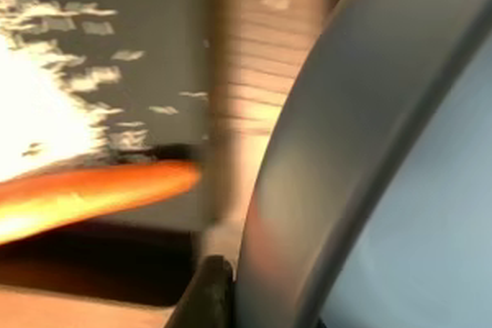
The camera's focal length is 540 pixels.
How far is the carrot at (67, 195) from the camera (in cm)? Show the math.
Real span ≈ 2.4 cm
Endpoints: (63, 173), (72, 222)
Apparent span = √((72 - 63)² + (222 - 173)²) = 50 px
Depth = focal length · real span / apparent span = 540 · 2.4 / 50 = 25.9 cm
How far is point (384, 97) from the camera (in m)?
0.062
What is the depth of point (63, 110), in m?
0.274
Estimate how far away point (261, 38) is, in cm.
24.6
